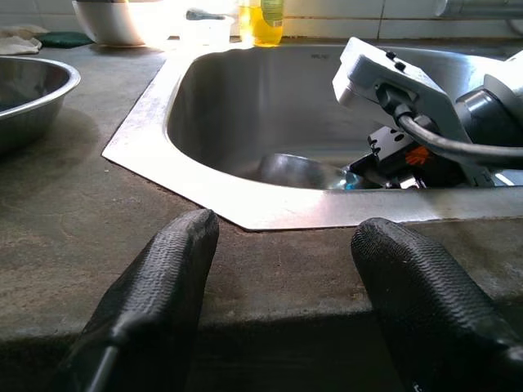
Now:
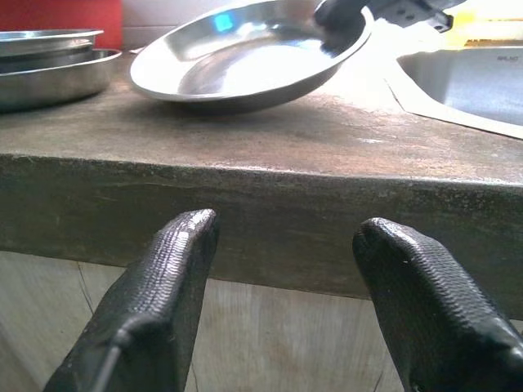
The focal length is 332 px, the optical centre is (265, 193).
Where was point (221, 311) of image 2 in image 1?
out of view
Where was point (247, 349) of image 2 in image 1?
out of view
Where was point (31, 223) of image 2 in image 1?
out of view
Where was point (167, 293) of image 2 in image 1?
on the gripper
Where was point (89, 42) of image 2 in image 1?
out of view
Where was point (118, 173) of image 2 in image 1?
out of view
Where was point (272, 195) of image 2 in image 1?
out of view
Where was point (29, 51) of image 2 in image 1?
out of view
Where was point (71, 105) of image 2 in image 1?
out of view
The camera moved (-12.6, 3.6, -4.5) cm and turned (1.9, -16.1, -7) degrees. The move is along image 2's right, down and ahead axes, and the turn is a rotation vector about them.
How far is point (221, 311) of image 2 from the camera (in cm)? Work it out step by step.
In image 1: out of view, so can't triangulate
Depth by eye ≈ 25.2 cm
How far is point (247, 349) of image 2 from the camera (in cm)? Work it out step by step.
In image 1: out of view, so can't triangulate
Depth by eye ≈ 27.4 cm
